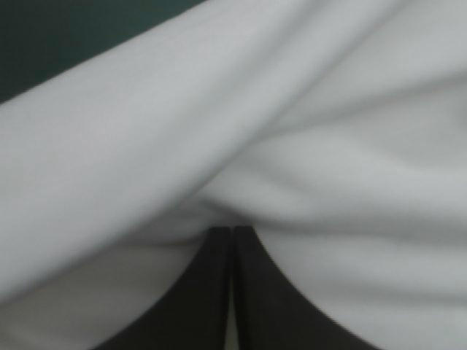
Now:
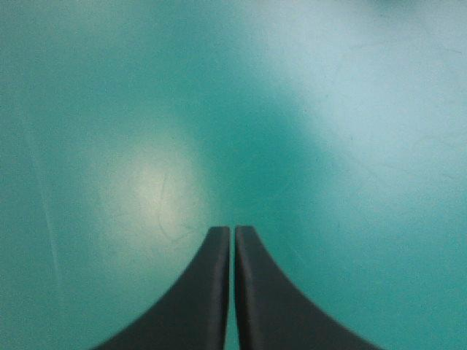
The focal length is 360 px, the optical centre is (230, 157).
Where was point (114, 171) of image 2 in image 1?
out of view
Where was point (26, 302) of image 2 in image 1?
out of view
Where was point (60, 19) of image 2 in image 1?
out of view
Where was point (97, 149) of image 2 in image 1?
out of view
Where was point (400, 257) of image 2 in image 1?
out of view
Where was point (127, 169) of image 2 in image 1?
out of view
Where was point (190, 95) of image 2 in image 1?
out of view
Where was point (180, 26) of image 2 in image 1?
out of view
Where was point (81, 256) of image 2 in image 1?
out of view
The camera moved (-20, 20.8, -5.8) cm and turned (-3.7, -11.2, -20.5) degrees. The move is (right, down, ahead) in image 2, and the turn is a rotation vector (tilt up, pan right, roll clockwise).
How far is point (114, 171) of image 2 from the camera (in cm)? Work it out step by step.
In image 1: out of view, so can't triangulate
Estimated depth: about 25.8 cm
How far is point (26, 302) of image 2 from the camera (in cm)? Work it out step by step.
In image 1: out of view, so can't triangulate
Estimated depth: about 28.3 cm
